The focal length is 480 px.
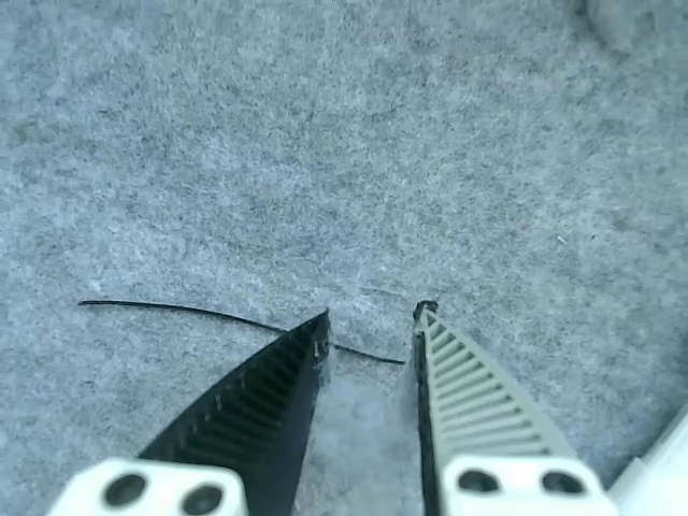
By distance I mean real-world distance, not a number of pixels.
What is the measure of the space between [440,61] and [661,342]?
113mm

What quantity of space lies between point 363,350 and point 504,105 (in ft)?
0.29

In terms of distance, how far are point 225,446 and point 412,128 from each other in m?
0.11

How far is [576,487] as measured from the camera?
0.07 meters

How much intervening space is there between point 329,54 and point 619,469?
0.538 feet

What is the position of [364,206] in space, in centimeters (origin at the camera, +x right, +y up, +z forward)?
(0.7, 1.6, 15.6)

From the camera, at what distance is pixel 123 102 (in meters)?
0.16

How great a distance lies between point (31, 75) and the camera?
0.16m

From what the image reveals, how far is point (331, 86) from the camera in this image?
0.15 metres

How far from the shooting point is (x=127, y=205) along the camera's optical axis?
162 millimetres

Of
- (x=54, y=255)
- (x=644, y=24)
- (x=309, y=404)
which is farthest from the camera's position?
(x=54, y=255)

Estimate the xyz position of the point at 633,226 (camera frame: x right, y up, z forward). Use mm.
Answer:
(90, 10, 151)

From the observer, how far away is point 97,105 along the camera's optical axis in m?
0.16

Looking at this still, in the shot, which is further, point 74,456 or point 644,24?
point 74,456

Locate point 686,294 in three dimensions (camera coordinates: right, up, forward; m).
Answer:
(0.108, -0.011, 0.153)

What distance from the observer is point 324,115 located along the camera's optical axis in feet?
0.51

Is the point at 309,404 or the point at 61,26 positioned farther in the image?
the point at 61,26

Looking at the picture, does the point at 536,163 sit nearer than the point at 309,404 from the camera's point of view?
No

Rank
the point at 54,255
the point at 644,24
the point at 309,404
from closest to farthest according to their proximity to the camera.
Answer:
1. the point at 309,404
2. the point at 644,24
3. the point at 54,255

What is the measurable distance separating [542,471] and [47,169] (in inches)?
6.59

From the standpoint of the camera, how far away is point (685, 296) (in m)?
0.15

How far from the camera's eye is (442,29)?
0.15 m

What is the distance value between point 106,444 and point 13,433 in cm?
3.5
